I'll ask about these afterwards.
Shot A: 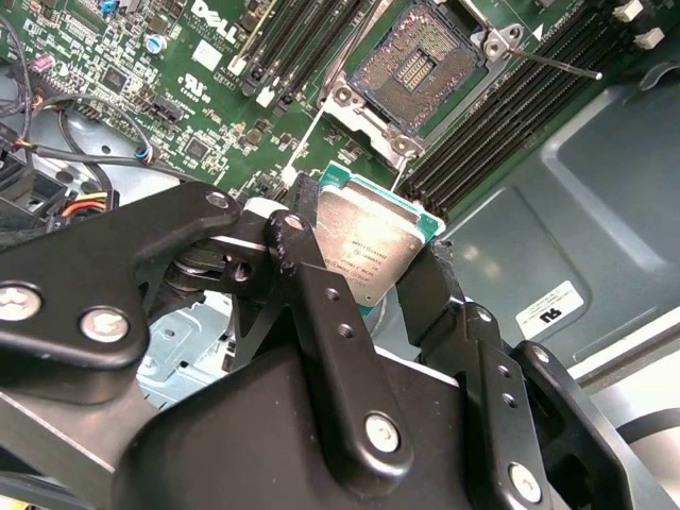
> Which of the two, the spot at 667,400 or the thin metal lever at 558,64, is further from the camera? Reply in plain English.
The spot at 667,400 is farther.
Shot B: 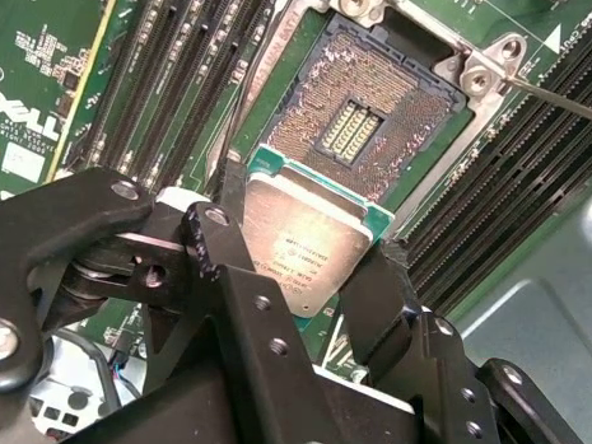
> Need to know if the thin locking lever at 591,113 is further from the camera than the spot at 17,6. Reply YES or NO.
NO
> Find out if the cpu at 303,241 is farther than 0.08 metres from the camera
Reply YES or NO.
YES
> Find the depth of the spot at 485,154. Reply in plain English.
I'd estimate 0.180 metres.
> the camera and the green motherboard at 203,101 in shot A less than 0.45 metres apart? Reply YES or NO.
YES
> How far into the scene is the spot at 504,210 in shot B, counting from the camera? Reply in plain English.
Around 0.189 metres.
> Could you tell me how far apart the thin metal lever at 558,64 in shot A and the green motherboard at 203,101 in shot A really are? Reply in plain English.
Roughly 0.194 metres in a straight line.
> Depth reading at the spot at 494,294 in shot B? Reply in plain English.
0.210 metres, roughly.
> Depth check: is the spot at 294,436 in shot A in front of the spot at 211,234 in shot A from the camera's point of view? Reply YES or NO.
YES
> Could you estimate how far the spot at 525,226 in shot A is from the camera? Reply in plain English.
It's about 0.234 metres away.
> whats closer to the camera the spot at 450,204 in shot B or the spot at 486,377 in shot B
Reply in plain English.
The spot at 486,377 in shot B, by the look of it.
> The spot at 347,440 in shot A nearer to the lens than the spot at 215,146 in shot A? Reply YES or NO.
YES
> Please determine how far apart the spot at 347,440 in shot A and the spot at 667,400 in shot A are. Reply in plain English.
It comes to 0.337 metres.
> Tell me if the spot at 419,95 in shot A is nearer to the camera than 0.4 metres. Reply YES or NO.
YES
